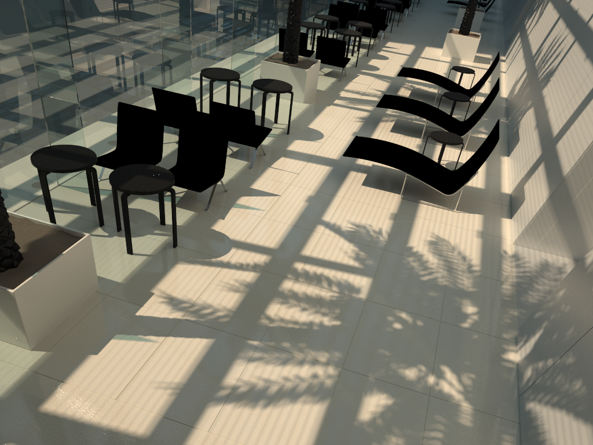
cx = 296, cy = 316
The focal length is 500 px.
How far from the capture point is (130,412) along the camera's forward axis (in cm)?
403

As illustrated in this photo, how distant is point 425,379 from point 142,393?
100 inches

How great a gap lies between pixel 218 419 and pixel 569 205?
17.1ft

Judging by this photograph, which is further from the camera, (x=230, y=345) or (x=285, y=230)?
(x=285, y=230)

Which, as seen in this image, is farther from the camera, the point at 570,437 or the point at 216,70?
the point at 216,70

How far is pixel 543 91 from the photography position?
9349 mm

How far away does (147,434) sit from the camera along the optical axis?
3.89 metres

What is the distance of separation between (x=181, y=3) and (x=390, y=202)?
4.32 meters

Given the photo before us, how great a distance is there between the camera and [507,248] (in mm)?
6812

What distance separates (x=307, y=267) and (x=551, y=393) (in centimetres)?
289

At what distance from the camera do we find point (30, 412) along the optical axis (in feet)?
12.9

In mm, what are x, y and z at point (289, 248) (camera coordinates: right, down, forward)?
(-81, -824, 6156)

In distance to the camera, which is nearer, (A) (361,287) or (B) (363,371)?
(B) (363,371)

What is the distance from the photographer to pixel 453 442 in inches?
165

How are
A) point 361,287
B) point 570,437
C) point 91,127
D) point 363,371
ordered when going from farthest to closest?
1. point 91,127
2. point 361,287
3. point 363,371
4. point 570,437

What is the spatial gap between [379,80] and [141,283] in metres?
9.92

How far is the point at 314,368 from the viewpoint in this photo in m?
4.64

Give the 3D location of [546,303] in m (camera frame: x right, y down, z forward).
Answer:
(2.49, -0.13, 5.02)

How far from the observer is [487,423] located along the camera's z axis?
172 inches

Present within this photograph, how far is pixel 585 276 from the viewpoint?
14.9ft

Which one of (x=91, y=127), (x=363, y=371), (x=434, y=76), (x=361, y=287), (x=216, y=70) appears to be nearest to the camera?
(x=363, y=371)

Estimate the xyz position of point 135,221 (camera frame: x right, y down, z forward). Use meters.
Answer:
(-1.98, -1.17, 6.21)

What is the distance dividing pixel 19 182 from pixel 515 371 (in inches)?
234
